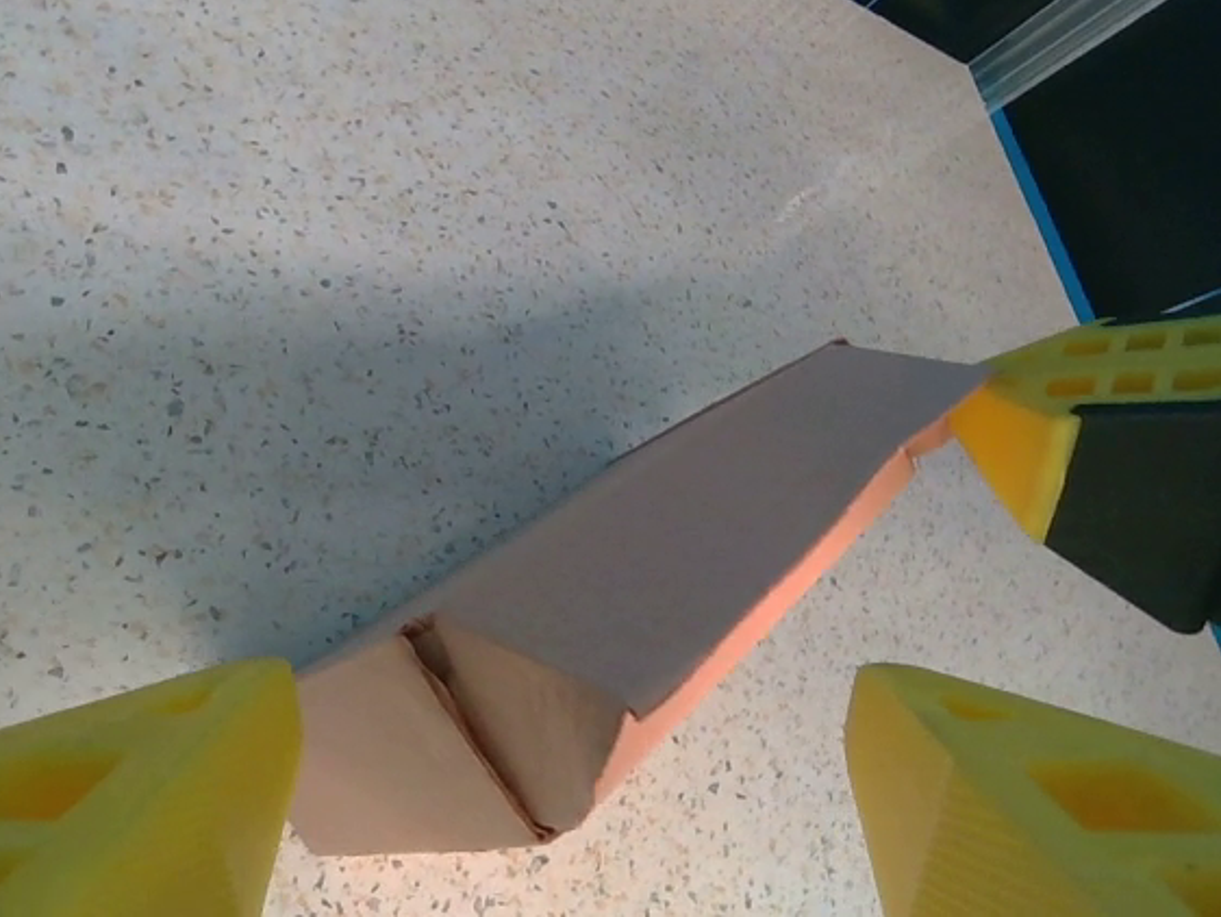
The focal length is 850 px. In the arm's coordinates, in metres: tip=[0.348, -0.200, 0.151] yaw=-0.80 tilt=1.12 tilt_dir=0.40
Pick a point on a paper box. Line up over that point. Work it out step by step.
Paper box: pixel (470, 726)
Going straight down, the gripper lands at: (207, 786)
Gap right in the picture ~ 0.017 m
Gap up in the picture ~ 0.006 m
Picture right, in the arm's axes = (cos(yaw), sin(yaw)) = (cos(-0.80), sin(-0.80)) = (0.697, -0.717)
Picture up, in the arm's axes = (-sin(yaw), cos(yaw)) = (0.717, 0.697)
Move = gap right * picture right + gap up * picture up = 0.017 * (0.697, -0.717) + 0.006 * (0.717, 0.697) = (0.016, -0.008) m
Goal = tip + move = (0.348, -0.200) + (0.016, -0.008) = (0.364, -0.208) m
Length of the move = sqrt(0.016**2 + (-0.008)**2) = 0.018 m
Lined up already (within 0.02 m)? 0.018 < 0.02, so yes
